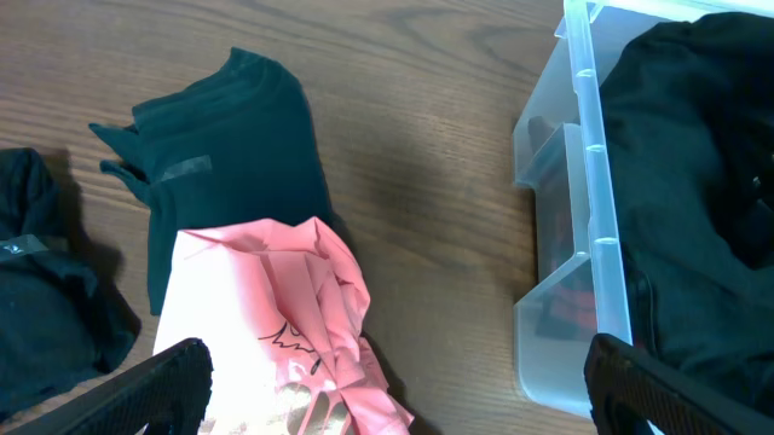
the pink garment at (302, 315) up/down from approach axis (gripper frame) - down: 7.6 cm
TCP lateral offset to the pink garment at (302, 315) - left: 4.9 cm
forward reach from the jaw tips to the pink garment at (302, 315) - 10.5 cm
